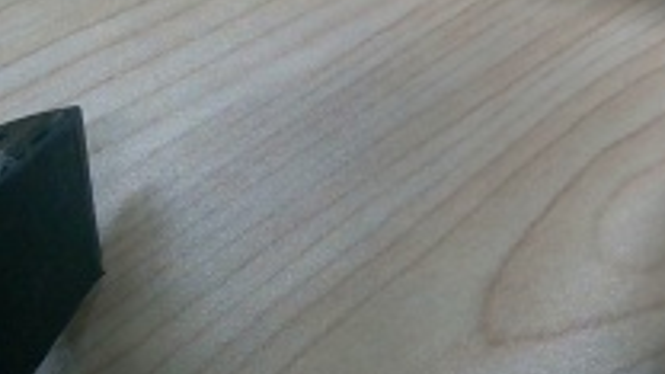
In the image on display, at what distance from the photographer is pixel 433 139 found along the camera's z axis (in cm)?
10.3

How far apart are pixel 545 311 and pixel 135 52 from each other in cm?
7.3

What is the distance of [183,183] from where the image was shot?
0.102 m

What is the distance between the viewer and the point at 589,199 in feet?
0.324

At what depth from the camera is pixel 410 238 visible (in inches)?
3.86

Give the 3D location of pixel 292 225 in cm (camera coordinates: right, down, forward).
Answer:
(-0.5, 0.5, 10.0)

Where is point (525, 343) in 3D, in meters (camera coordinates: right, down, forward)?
(0.026, 0.020, 0.093)

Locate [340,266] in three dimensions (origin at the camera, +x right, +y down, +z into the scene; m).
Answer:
(0.001, 0.011, 0.097)

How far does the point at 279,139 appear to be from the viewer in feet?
0.341

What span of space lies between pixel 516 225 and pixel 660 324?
0.023m

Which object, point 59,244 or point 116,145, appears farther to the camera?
point 116,145

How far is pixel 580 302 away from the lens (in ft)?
0.309

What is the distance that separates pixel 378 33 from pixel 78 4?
0.049 m

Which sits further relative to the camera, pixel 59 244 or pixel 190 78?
pixel 190 78

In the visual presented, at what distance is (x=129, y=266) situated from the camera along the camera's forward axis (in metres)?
0.099

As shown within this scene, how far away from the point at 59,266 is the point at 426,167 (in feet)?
0.165

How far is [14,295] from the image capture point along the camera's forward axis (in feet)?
0.238

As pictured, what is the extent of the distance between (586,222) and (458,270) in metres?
0.020

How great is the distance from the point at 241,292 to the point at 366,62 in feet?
0.130

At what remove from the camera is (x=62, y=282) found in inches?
3.19

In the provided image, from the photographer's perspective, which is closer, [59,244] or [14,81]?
[59,244]
